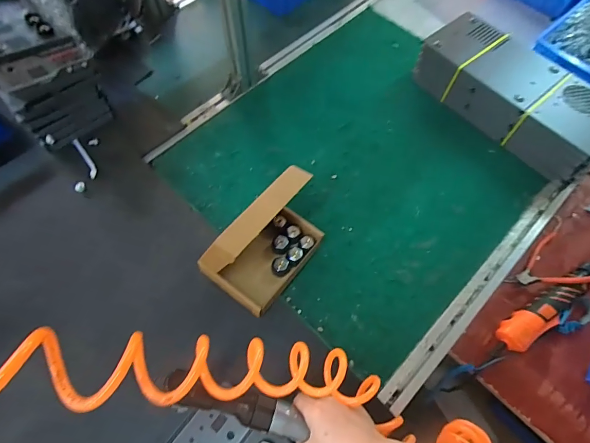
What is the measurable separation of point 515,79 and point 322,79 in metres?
0.39

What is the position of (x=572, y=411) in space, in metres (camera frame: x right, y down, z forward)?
(0.429, 0.294, 0.564)

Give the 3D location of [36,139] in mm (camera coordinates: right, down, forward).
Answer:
(-480, -151, 673)

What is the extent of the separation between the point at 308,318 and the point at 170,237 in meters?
0.29

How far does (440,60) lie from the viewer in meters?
0.74

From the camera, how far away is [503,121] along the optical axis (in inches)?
27.72

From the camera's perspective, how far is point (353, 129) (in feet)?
2.47

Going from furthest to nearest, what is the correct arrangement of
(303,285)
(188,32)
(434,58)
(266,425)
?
(188,32)
(434,58)
(303,285)
(266,425)

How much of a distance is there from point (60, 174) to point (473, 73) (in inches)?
32.50

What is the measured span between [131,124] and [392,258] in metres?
0.58

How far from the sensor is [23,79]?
2.028ft

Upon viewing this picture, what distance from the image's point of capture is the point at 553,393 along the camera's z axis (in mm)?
577

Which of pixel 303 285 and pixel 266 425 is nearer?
pixel 266 425

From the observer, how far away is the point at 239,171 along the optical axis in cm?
70.8

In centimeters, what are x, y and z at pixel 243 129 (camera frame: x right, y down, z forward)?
(-10.4, -18.7, 73.6)

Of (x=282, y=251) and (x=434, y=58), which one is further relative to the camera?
(x=434, y=58)

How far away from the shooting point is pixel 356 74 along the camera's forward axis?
0.84 metres

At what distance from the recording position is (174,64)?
82.8 cm

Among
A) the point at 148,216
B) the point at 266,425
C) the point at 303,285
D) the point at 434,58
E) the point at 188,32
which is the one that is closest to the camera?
the point at 266,425

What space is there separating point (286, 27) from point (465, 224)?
0.65 m

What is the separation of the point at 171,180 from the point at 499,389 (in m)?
0.67

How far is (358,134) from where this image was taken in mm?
748

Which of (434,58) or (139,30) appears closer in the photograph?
(434,58)
